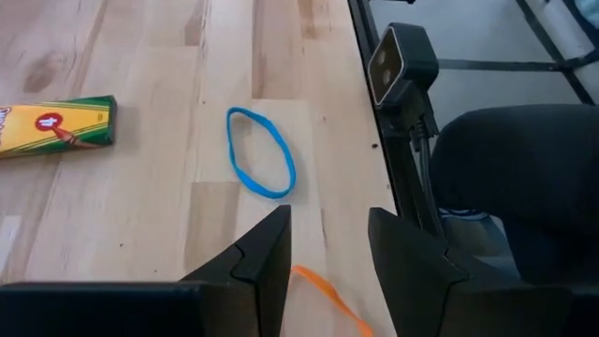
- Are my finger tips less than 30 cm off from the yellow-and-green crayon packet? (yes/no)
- Yes.
